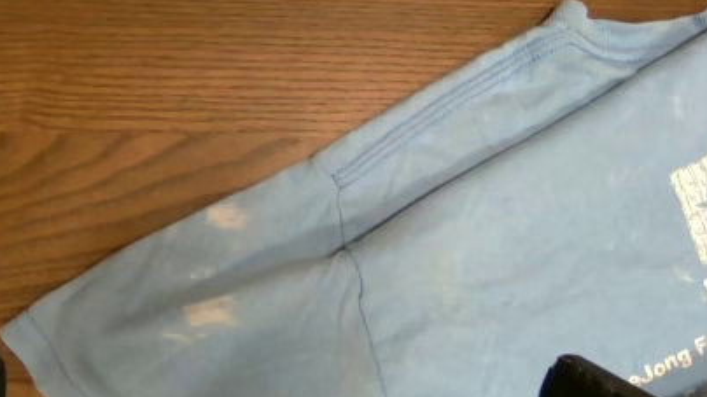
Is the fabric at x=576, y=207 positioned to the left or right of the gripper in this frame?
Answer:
Right
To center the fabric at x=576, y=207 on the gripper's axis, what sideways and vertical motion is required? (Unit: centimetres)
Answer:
Right 15.4 centimetres; down 7.0 centimetres
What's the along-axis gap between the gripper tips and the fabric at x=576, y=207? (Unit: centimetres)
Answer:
18.3 centimetres
